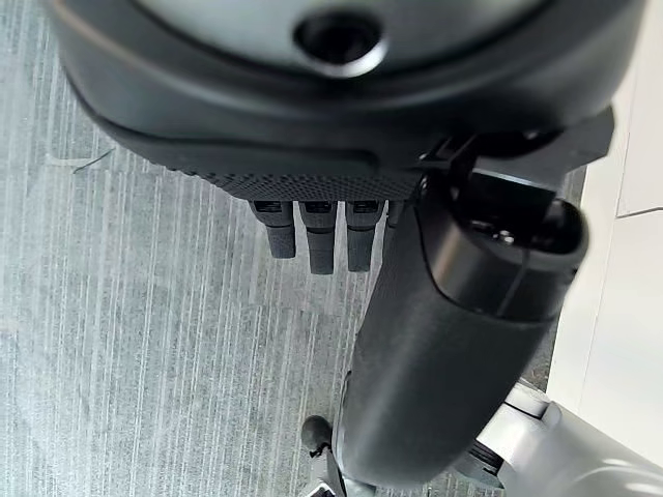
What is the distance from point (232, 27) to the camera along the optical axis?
43 mm

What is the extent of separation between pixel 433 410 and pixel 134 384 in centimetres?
74.0

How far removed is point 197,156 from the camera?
0.06m

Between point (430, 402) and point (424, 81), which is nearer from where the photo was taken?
point (424, 81)

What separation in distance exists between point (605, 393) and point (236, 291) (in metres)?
0.60

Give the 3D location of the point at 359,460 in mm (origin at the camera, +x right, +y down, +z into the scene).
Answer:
(4, 58, 92)

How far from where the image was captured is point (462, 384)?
6.8cm

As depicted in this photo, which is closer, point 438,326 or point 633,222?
point 438,326

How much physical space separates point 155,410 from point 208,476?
167 mm

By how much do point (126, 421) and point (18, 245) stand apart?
425 millimetres

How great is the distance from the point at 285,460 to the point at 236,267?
1.247 ft

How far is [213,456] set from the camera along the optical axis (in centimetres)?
61.6

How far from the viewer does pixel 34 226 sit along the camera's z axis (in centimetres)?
63.5

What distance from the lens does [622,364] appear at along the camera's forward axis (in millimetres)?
399

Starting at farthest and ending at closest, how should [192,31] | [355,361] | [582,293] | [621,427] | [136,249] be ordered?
[136,249]
[582,293]
[621,427]
[355,361]
[192,31]

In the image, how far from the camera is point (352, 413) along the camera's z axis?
0.09 m

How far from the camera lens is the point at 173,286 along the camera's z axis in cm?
61.0

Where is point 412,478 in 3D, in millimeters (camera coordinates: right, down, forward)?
(19, 62, 89)

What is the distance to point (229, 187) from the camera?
0.08 meters

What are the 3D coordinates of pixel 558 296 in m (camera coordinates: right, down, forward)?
(0.039, 0.007, 0.058)

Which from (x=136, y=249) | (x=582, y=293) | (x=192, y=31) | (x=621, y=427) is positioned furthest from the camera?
(x=136, y=249)

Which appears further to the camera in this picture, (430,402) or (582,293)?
(582,293)

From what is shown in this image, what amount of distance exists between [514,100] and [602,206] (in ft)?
1.82
